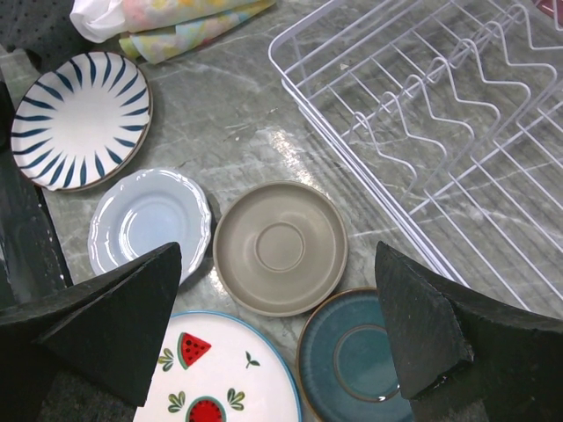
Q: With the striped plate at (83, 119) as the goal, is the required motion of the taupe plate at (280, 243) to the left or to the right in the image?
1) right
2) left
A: 2)
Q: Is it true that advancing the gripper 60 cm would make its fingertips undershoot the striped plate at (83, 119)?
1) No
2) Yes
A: 1)
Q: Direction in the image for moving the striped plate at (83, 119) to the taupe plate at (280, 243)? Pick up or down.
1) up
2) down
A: 2)
